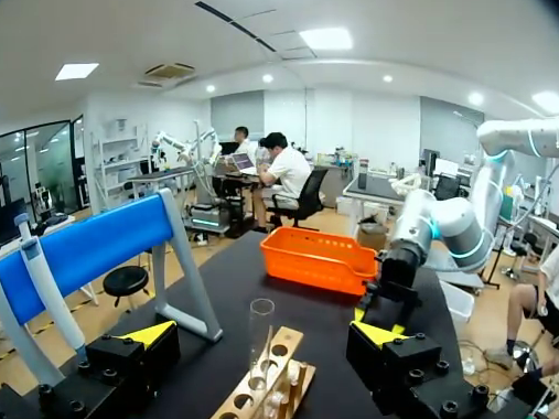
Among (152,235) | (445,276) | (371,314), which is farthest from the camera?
(445,276)

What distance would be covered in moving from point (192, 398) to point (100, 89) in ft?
16.993

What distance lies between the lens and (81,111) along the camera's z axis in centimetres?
320.3

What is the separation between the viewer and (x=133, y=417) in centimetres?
18.2

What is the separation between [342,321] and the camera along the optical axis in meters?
0.432

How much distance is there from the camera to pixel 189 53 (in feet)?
9.044

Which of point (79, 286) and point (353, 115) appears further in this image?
point (353, 115)

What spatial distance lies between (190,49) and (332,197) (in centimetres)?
331.5

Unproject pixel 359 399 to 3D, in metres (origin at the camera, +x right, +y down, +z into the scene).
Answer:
(0.130, 0.278, 0.250)

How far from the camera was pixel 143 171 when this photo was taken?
452.6 centimetres

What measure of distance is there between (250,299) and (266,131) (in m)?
5.636

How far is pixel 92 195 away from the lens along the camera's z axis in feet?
11.730

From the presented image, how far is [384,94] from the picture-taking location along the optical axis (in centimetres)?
437.4

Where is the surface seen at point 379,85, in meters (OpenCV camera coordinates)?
(2.114, -2.642, 4.092)

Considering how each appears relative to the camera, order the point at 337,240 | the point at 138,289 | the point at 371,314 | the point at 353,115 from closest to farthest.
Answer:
the point at 371,314
the point at 337,240
the point at 138,289
the point at 353,115

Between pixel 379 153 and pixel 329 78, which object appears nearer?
pixel 329 78

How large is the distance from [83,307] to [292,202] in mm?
2268

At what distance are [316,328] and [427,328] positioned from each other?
25.6 cm

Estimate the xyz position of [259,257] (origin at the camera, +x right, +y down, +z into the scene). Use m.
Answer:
(-0.059, 0.144, 0.691)

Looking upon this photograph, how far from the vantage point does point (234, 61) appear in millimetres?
3410

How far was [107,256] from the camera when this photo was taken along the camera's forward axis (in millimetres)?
221

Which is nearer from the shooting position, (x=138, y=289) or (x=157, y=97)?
(x=138, y=289)

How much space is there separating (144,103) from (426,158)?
6.280 m
